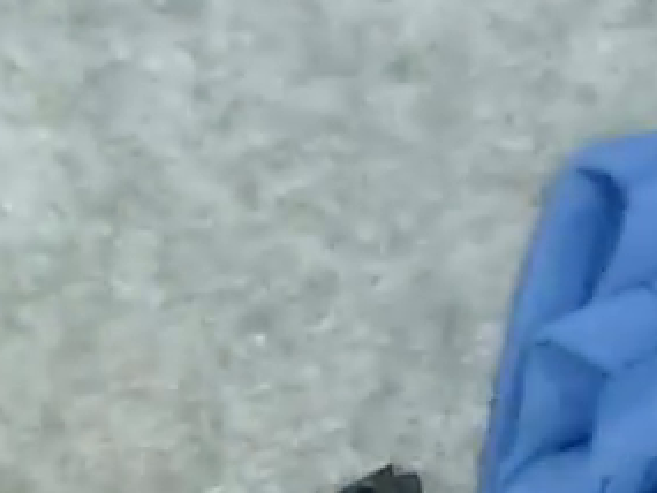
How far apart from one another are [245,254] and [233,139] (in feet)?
0.041

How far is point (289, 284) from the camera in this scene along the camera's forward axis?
11.3 cm

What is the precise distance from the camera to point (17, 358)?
11.8 cm

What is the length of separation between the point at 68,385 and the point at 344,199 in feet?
0.124

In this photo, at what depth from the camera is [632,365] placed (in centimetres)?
10.8

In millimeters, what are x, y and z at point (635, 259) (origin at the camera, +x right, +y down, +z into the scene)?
(31, 1, 104)

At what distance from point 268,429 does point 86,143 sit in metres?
0.037

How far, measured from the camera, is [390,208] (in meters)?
0.109

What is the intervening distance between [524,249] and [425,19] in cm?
2.6

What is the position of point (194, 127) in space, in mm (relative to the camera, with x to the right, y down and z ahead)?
(-13, -12, 107)

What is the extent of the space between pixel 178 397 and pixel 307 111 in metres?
0.036

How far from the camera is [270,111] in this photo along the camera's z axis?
106mm

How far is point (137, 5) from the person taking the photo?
10.3cm

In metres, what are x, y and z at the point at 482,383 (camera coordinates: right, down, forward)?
(0.017, 0.015, 0.116)

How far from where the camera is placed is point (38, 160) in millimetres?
109

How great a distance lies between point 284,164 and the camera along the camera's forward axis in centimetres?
10.8

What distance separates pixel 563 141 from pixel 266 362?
0.133ft

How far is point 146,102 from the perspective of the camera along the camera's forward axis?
0.106 m
